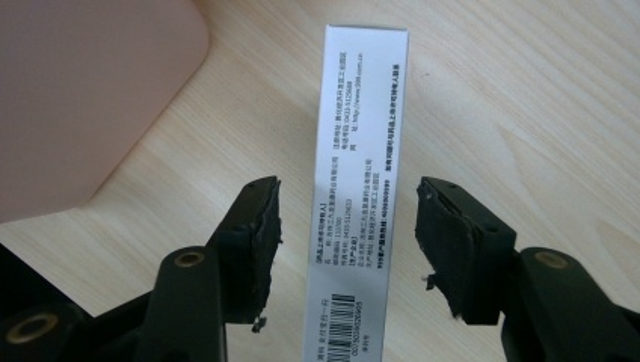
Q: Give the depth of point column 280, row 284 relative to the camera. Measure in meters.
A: 0.207 meters
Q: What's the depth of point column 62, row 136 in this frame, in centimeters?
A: 14.0 centimeters
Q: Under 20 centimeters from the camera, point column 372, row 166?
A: Yes
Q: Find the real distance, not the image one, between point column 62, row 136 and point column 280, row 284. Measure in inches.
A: 5.4 inches
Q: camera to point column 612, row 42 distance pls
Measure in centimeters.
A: 19.8 centimeters
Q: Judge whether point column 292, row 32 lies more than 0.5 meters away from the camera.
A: No
